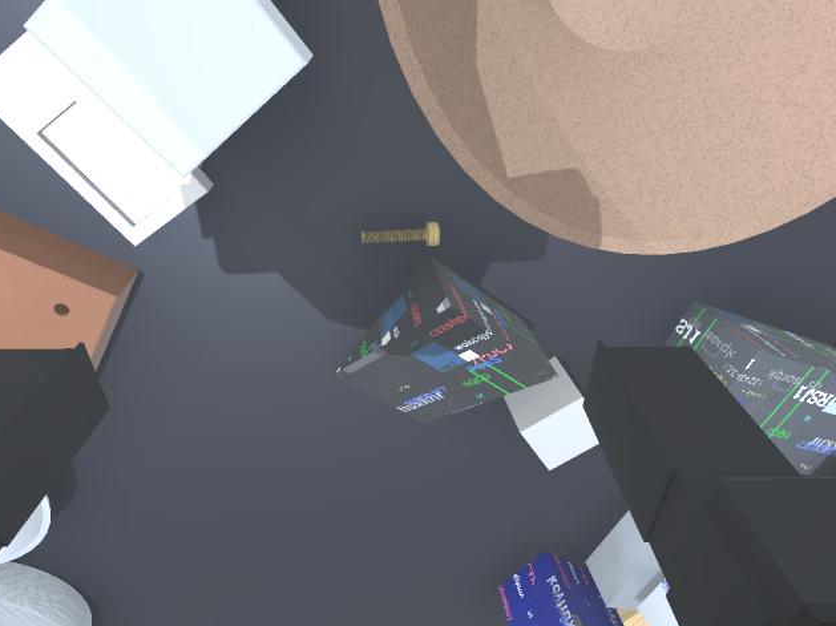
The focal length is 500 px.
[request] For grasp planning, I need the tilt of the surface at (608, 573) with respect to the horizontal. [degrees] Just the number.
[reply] 90
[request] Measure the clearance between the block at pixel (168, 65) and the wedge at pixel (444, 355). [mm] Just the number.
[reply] 85
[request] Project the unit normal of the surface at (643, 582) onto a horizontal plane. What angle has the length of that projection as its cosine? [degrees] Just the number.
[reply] 90
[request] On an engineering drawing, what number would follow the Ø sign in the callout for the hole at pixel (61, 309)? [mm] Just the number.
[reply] 5
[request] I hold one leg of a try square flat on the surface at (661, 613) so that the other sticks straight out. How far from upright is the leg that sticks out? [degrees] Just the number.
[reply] 79
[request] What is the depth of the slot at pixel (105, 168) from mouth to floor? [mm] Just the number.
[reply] 3
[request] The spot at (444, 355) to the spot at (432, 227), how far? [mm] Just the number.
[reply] 51
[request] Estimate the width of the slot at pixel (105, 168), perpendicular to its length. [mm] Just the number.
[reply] 18
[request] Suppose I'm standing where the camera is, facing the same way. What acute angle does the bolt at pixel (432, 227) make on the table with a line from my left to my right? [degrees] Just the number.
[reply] 0
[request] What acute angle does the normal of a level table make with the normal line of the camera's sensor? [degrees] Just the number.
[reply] 30
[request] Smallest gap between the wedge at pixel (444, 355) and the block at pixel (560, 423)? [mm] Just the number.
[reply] 19
